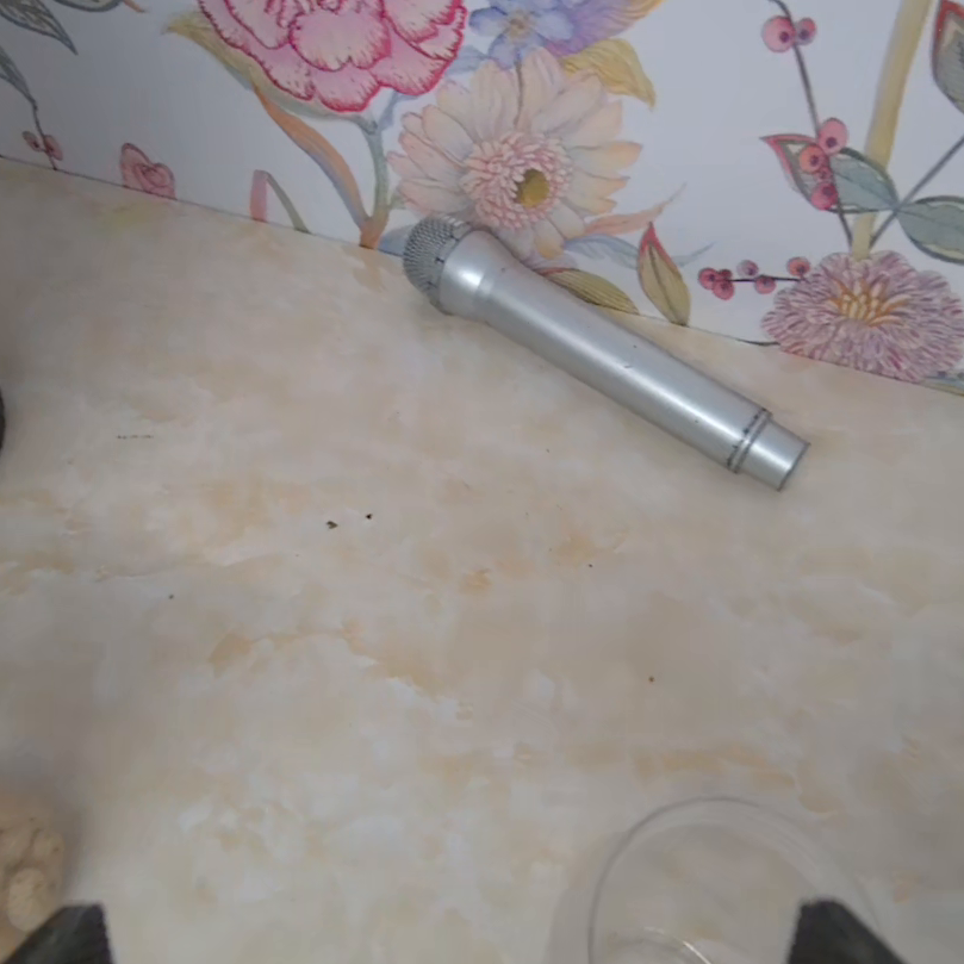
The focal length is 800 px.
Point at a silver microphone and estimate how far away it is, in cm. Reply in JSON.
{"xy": [461, 265], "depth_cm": 42.7}
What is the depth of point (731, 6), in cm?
32.6
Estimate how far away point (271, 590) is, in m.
0.369
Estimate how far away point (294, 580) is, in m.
0.371
